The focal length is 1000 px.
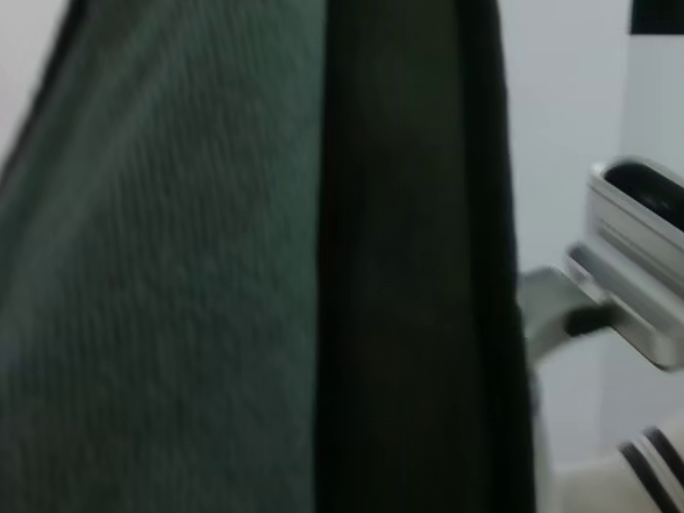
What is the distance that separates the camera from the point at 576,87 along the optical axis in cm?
85.4

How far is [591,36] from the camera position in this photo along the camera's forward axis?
870 millimetres

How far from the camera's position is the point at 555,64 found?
863 mm

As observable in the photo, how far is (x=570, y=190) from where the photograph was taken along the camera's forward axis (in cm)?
82.5

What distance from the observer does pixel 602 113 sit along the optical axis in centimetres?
84.5

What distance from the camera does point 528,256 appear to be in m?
0.811

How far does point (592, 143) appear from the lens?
83.6cm
